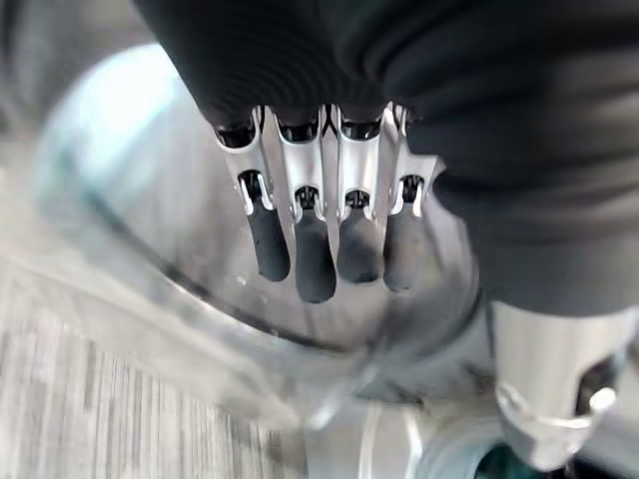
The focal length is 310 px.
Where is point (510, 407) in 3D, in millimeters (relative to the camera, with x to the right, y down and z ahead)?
(50, 41, 85)

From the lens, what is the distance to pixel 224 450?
1.716 feet

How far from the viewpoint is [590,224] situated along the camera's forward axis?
5.4 cm

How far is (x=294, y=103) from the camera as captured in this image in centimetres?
8.3

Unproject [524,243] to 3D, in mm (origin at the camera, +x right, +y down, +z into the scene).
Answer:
(38, -3, 61)

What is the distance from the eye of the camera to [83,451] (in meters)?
0.440

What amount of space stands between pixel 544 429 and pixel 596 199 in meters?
0.062

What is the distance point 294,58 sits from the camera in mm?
68

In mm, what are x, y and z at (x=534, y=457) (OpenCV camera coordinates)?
(58, 56, 87)

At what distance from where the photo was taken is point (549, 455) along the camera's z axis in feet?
0.277

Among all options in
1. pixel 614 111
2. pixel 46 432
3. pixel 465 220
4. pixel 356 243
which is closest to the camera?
pixel 614 111

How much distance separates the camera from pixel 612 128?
0.151ft

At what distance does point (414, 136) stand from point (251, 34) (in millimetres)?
39

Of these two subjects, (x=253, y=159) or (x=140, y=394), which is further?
(x=140, y=394)

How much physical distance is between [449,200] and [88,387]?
23.50 inches

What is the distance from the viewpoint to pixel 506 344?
7.6 cm

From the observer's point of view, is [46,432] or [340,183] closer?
[340,183]

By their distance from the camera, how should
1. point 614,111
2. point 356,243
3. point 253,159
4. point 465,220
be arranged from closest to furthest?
point 614,111, point 465,220, point 253,159, point 356,243

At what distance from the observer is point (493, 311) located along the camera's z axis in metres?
0.075

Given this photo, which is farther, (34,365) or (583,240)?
(34,365)

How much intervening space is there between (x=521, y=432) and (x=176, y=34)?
12.8cm

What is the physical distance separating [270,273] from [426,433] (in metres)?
0.282

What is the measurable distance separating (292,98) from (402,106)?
0.031 metres
